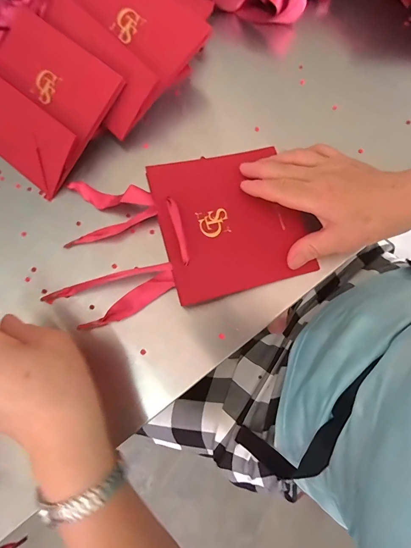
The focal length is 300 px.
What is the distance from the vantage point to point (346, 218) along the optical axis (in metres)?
0.257

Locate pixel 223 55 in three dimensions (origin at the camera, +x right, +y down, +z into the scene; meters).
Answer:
(0.023, -0.284, 0.389)

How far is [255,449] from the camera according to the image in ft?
1.325

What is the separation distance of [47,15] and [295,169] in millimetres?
296

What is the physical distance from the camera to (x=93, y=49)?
0.297 m

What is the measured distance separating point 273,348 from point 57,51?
46.0 centimetres

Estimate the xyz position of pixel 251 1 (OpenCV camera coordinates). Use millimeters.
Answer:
(54, -321, 353)

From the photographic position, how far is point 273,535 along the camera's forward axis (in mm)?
1001

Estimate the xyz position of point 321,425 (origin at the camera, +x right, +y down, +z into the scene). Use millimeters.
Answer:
(122, 159, 316)

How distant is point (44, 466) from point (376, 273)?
0.437 metres

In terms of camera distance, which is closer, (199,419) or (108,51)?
(108,51)

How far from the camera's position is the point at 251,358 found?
0.481 metres

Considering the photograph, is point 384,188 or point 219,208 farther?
point 219,208

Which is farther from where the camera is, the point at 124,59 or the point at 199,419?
the point at 199,419

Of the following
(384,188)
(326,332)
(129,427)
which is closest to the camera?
(384,188)

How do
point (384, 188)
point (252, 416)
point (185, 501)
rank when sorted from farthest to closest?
point (185, 501)
point (252, 416)
point (384, 188)

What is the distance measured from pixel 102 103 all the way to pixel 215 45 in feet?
0.609

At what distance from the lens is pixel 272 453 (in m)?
0.390

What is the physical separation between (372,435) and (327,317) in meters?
0.144

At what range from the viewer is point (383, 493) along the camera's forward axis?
207 mm

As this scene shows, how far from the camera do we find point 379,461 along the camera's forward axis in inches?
8.84

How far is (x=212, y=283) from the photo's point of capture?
27.8 cm

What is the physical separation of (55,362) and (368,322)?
298 mm
